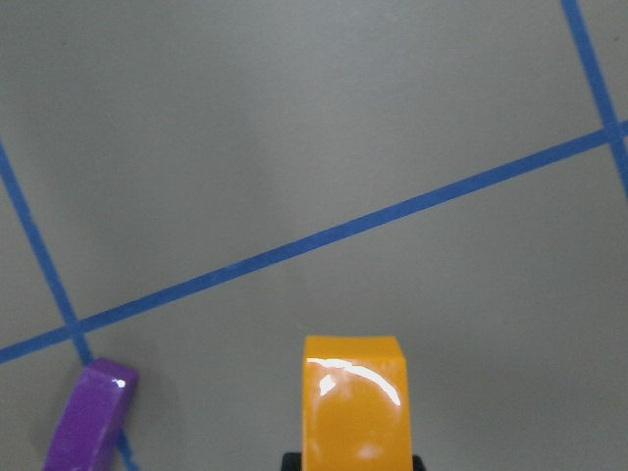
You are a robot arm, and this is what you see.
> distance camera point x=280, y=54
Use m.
Estimated at 0.303 m.
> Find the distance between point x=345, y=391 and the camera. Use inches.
5.3 in from the camera.
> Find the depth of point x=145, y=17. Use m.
Approximately 0.306 m.
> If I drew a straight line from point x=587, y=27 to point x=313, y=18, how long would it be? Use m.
Close to 0.178 m.
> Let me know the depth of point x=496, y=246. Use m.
Somewhere near 0.305 m.
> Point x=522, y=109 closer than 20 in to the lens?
Yes.
